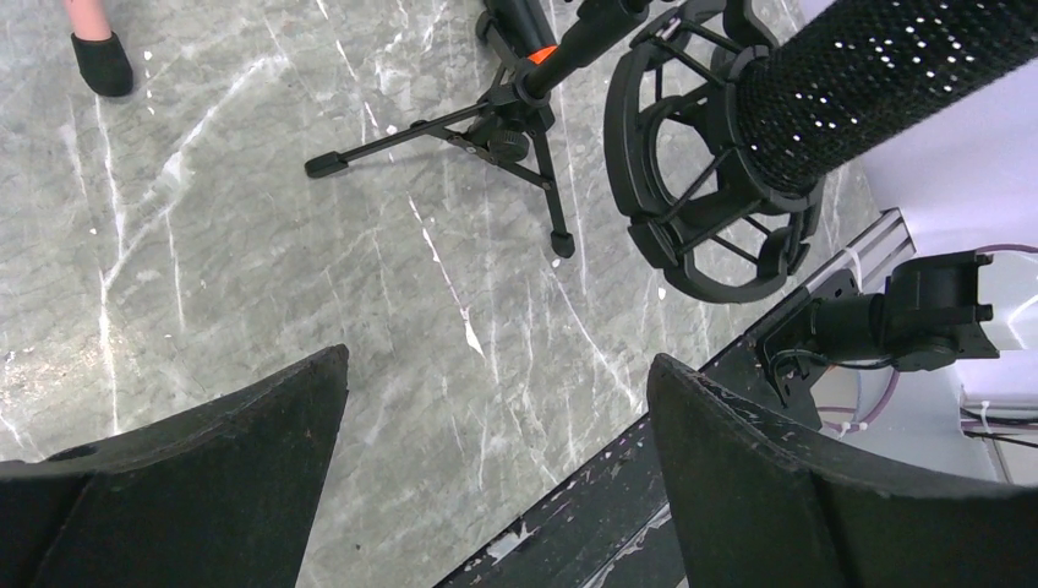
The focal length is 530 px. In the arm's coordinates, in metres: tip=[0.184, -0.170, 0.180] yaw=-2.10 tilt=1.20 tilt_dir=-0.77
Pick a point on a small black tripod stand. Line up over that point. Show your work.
Small black tripod stand: pixel (513, 115)
Where the gripper would land: (341, 389)
Offset right in the picture ≈ 0.061 m
Offset up in the picture ≈ 0.148 m
Picture right, in the arm's axes = (cos(yaw), sin(yaw)) = (cos(-2.10), sin(-2.10)) = (-0.505, -0.863)
Picture up, in the arm's axes = (-sin(yaw), cos(yaw)) = (0.863, -0.505)
Move = offset right * picture right + offset up * picture up = 0.061 * (-0.505, -0.863) + 0.148 * (0.863, -0.505) = (0.097, -0.127) m
Target = tip + move = (0.184, -0.170) + (0.097, -0.127) = (0.281, -0.297) m
Length of the move = sqrt(0.097^2 + (-0.127)^2) = 0.160 m
Already lined up (within 0.02 m)? 0.160 >= 0.02, so no
